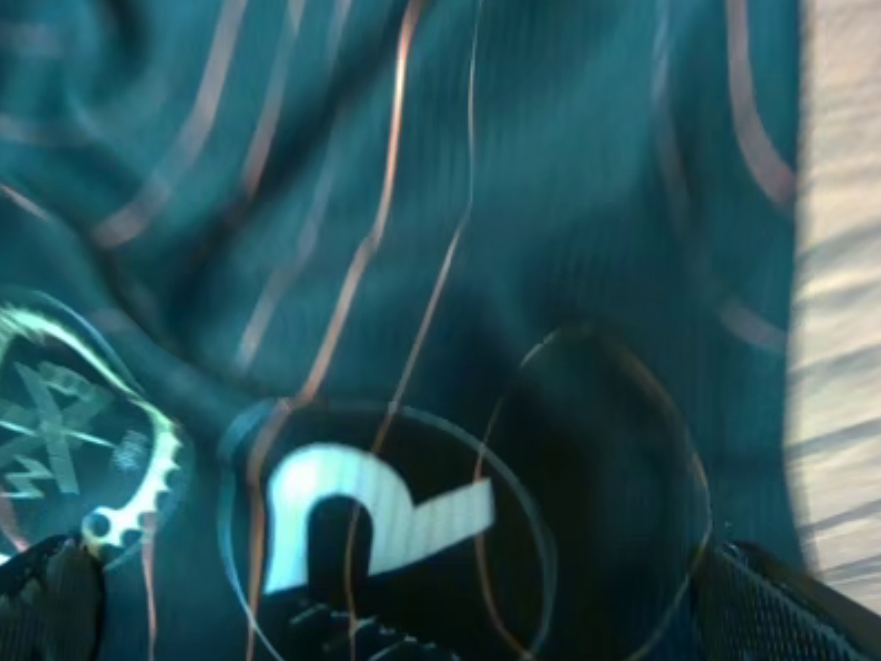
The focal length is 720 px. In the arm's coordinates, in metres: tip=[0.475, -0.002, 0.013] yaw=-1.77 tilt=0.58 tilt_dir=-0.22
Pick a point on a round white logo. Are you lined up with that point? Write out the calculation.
Round white logo: at (356, 540)
Where the gripper would land: (393, 558)
Error right in the image ≈ -0.006 m
Error up in the image ≈ 0.003 m
Image right, in the arm's axes = (cos(yaw), sin(yaw)) = (cos(-1.77), sin(-1.77)) = (-0.198, -0.980)
Image up, in the arm's axes = (-sin(yaw), cos(yaw)) = (0.980, -0.198)
Move = error right * image right + error up * image up = -0.006 * (-0.198, -0.980) + 0.003 * (0.980, -0.198) = (0.004, 0.005) m
Target = tip + move = (0.475, -0.002) + (0.004, 0.005) = (0.479, 0.003) m
Distance to move = sqrt(0.004^2 + 0.005^2) = 0.006 m
Lined up (within 0.02 m)? 0.006 < 0.02, so yes
